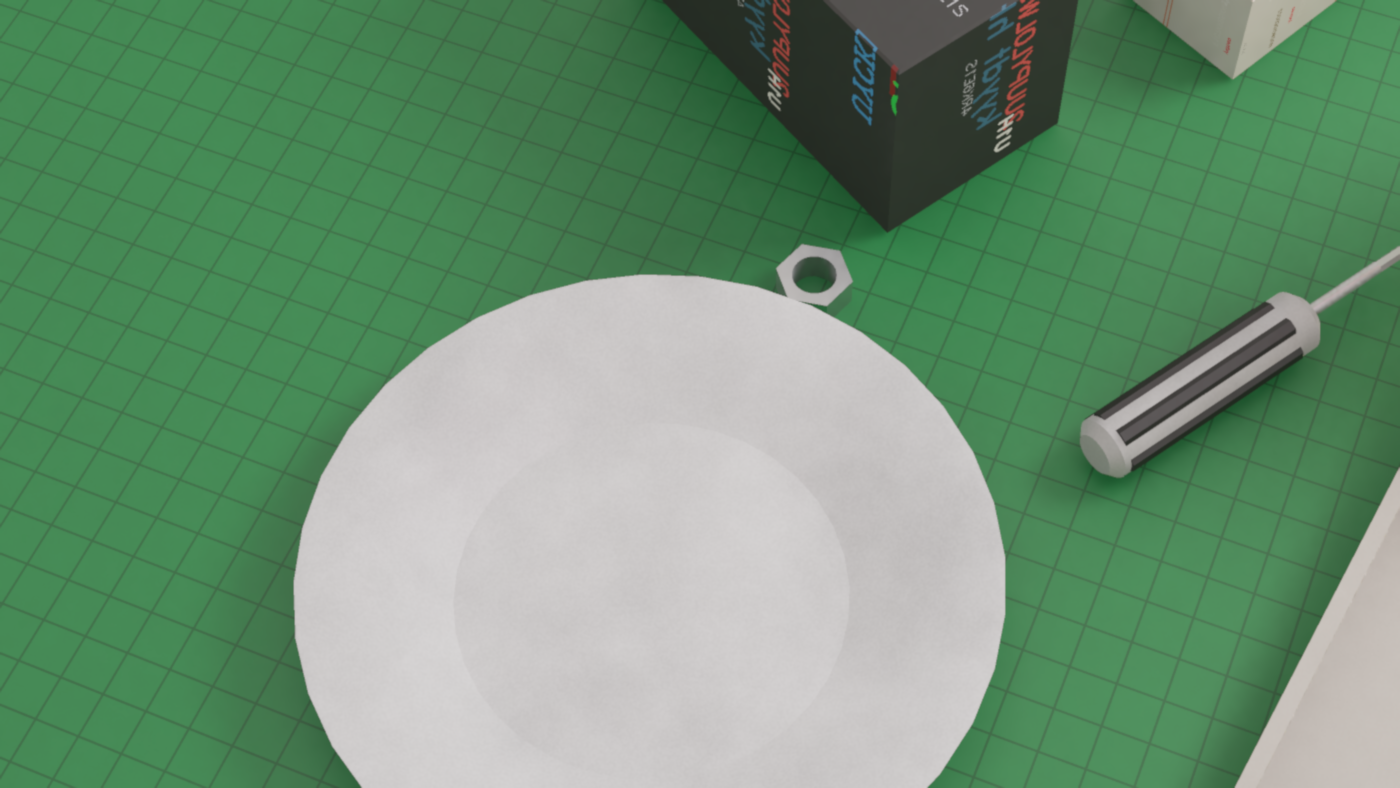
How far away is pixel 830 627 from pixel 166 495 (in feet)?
0.61

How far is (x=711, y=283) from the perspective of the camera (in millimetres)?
686

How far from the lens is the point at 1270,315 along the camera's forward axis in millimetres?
675

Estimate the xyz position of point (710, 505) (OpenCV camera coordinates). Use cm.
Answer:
(0.3, 3.0, 66.5)

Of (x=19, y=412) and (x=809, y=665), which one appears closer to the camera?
(x=809, y=665)

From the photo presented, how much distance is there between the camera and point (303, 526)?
0.65 meters

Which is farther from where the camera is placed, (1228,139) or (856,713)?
(1228,139)

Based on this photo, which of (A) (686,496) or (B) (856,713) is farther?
(A) (686,496)

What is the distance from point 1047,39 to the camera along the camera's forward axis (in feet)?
2.27

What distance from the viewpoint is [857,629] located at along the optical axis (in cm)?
64.3

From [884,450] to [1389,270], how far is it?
163 millimetres

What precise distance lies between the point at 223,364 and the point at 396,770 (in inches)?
5.71

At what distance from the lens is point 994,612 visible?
631mm

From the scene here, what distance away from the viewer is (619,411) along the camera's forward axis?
2.228 feet

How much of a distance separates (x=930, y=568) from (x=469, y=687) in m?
0.12

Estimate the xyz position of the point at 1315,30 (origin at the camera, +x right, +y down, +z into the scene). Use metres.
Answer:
(0.189, -0.112, 0.751)

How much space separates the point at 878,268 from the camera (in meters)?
0.71

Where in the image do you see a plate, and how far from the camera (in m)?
(650, 554), 0.658 m
